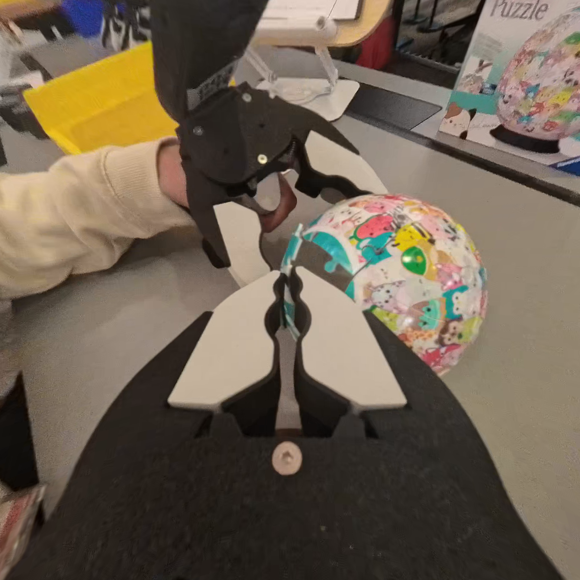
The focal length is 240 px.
Question: Calculate the distance from the cream sleeve near (78, 216) to the puzzle box near (514, 81). [centimeters] Format: JSON
Answer: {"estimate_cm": 50.9}

Question: Estimate, in the real 3D scene, the distance from the surface at (512, 231) to the surface at (166, 412). [centimeters] Format: JSON
Answer: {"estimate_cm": 36.4}

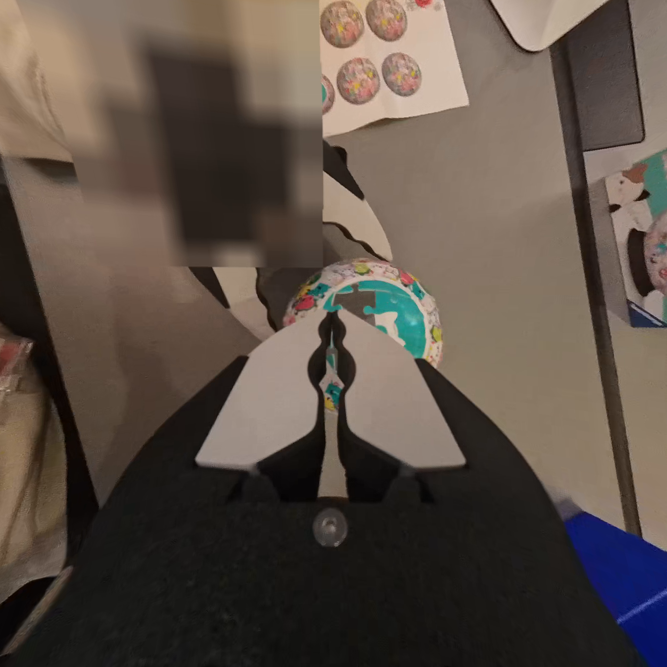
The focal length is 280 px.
Question: Calculate the distance from the instruction sheet near (386, 61) to the ball near (397, 306). [centimeters] Format: JSON
Answer: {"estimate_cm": 30.0}

Question: Estimate, in the real 3D scene, the distance from the surface at (647, 289) to the surface at (570, 173). [centimeters] Format: JSON
Answer: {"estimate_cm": 16.4}

